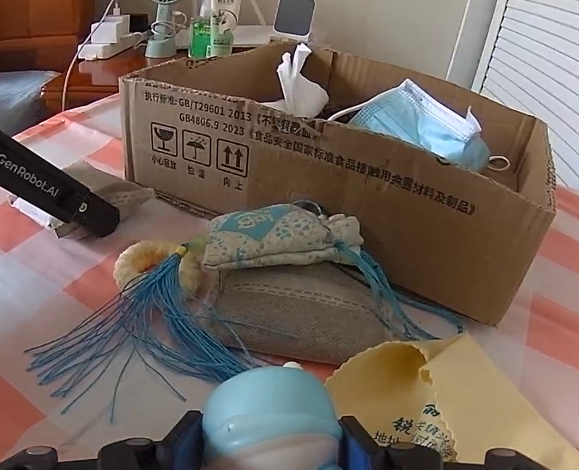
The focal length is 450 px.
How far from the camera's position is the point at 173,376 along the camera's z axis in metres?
0.18

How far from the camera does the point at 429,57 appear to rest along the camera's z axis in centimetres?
100.0

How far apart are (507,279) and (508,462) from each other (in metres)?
0.14

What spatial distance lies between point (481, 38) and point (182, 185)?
3.081 feet

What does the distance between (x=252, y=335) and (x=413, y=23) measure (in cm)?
98.4

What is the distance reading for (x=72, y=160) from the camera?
33.2cm

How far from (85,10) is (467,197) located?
914mm

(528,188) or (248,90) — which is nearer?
(528,188)

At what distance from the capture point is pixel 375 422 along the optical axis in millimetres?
175

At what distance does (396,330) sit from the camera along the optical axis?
0.713ft

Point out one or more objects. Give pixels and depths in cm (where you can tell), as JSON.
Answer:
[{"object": "yellow cloth", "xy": [459, 407], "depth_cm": 15.4}, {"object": "blue patterned sachet", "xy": [270, 235], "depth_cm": 20.7}, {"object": "cream ring", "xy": [147, 260]}]

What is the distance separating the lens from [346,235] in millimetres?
216

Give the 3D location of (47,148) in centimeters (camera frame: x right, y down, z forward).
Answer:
(-20.0, -8.0, 34.2)

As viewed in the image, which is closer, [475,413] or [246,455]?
[246,455]

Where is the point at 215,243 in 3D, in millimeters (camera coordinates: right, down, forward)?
(-34, 3, 208)

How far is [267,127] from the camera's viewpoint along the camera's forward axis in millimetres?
233

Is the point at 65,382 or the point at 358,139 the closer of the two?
the point at 65,382

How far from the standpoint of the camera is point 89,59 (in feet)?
2.61
